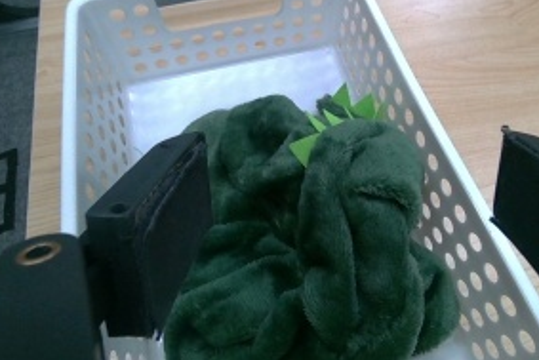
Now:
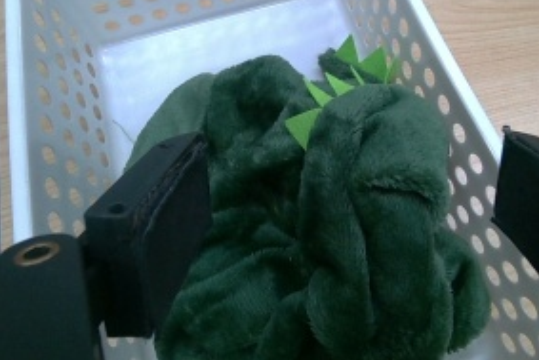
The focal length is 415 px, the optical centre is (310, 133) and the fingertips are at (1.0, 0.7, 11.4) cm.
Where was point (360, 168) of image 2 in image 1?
[350, 177]
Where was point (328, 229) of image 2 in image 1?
[322, 228]
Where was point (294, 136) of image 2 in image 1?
[296, 156]
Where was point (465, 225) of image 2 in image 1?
[440, 245]
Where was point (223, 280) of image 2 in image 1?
[228, 281]
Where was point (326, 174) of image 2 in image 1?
[322, 183]
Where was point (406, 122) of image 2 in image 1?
[387, 145]
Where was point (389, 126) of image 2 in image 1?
[374, 148]
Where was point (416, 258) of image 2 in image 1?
[393, 252]
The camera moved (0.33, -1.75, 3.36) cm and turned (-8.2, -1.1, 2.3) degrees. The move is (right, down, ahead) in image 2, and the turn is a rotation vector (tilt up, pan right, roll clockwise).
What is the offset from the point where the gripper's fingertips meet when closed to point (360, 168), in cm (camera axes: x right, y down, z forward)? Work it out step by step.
Same point in image 1: (350, 177)
Lens distortion: small
Without the rotation = (350, 177) rotated by (8.2, 1.1, -2.3) degrees = (358, 116)
Parallax in y = 116 − 168 = -52 px
Pixels from centre = 116 − 133 = -17 px
Depth = (focal length × move down − pixels from centre × move ahead) / parallax = (415 × (-1.75) − (-17) × 3.36) / (-52) = (-726.25 − (-57.12)) / (-52) = -669.13 / (-52) = 12.9 cm
Right of the camera = (x − centre x) × depth / focal length = (360 − 310) × 12.9 / 415 = 1.6 cm
Down from the camera = (y − centre y) × depth / focal length = (168 − 133) × 12.9 / 415 = 1.1 cm
From the fingertips = (right, down, depth) − fingertips = (1.6, 1.1, 12.9) − (1.0, 0.7, 11.4) = (0.6, 0.4, 1.5) cm
Would the fingertips close on that exact spot? maybe
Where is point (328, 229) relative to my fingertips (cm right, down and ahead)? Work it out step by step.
Same point in image 1: (322, 228)
Lens distortion: small
Without the rotation = (322, 228) rotated by (8.2, 1.1, -2.3) degrees = (332, 166)
Parallax in y = 166 − 229 = -63 px
Pixels from centre = 166 − 133 = 33 px
Depth = (focal length × move down − pixels from centre × move ahead) / parallax = (415 × (-1.75) − 33 × 3.36) / (-63) = (-726.25 − 110.88) / (-63) = -837.13 / (-63) = 13.3 cm
Right of the camera = (x − centre x) × depth / focal length = (328 − 310) × 13.3 / 415 = 0.6 cm
Down from the camera = (y − centre y) × depth / focal length = (229 − 133) × 13.3 / 415 = 3.1 cm
From the fingertips = (right, down, depth) − fingertips = (0.6, 3.1, 13.3) − (1.0, 0.7, 11.4) = (-0.4, 2.4, 1.9) cm
Would the fingertips close on that exact spot? no
